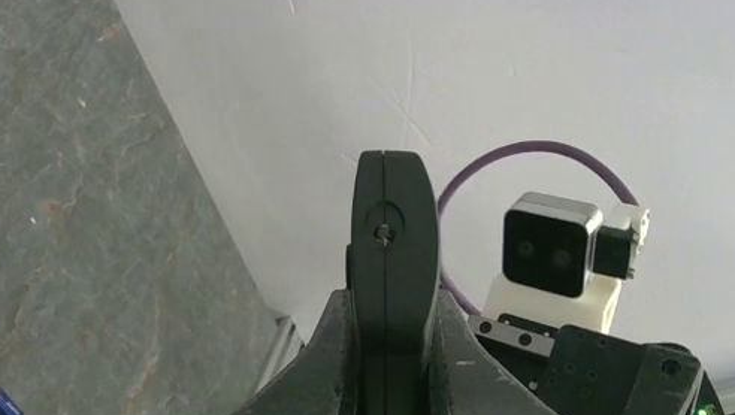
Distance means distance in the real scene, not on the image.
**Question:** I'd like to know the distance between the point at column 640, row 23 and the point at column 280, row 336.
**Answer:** 54.6 centimeters.

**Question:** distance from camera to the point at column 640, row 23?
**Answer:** 67.5 centimeters.

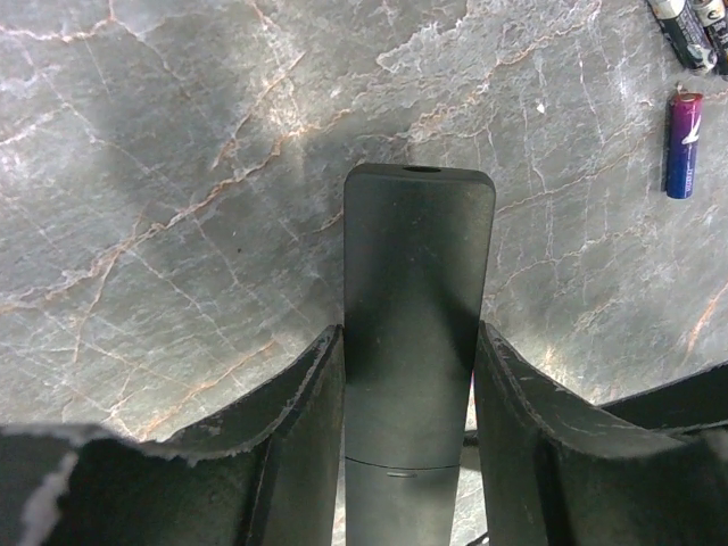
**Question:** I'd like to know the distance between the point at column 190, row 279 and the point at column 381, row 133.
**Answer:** 6.6 centimeters.

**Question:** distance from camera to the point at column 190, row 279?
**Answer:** 13.6 centimeters.

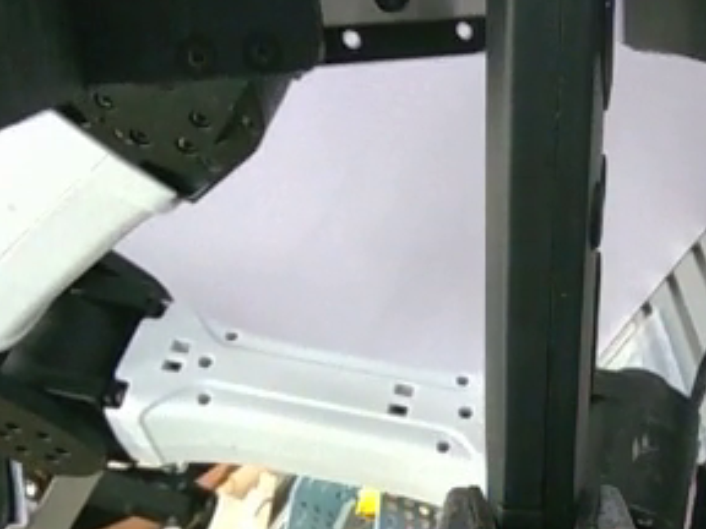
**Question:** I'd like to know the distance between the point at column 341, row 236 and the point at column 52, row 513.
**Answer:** 33.7 centimeters.

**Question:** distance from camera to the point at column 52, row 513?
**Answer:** 88.6 centimeters.

